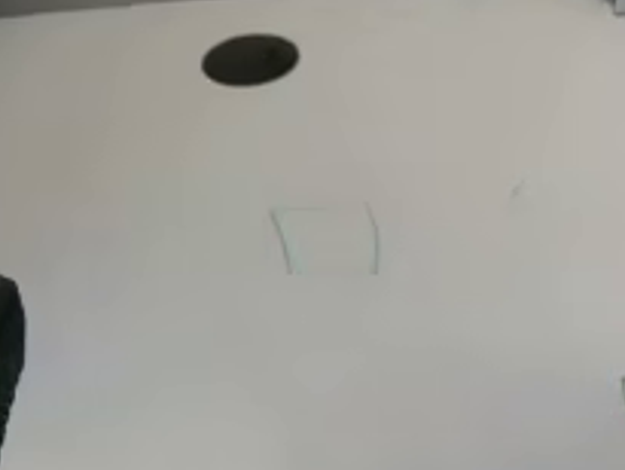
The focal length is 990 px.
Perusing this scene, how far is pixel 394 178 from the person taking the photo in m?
0.514

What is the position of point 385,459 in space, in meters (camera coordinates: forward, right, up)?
(0.377, 0.029, -0.088)

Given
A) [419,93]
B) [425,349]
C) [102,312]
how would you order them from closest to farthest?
[425,349] → [102,312] → [419,93]

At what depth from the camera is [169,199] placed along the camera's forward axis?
51.6cm

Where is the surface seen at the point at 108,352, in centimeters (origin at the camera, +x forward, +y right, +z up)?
(43.4, -9.1, -5.3)

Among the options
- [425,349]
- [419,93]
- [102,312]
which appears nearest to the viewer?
[425,349]

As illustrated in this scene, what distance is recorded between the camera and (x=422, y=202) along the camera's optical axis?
49.7 cm

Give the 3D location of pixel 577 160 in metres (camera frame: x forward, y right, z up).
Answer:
(0.512, 0.136, 0.037)

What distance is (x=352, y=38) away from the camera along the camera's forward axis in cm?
62.2

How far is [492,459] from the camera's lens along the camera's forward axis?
37.3 cm

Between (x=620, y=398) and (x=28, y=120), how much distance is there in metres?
0.372

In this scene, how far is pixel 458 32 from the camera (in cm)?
61.7

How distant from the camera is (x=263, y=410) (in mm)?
402

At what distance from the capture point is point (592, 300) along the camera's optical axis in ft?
1.429

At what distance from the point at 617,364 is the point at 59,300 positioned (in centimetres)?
25.4

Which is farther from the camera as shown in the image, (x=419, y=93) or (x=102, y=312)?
(x=419, y=93)

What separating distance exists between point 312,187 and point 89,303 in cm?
12.9

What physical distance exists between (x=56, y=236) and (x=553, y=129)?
0.871ft

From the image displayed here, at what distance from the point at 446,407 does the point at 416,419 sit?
1.4 centimetres

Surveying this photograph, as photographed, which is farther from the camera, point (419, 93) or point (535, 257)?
point (419, 93)

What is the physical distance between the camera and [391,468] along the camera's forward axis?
14.73 inches

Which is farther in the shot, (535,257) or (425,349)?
(535,257)

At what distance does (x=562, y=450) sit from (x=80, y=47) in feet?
1.368
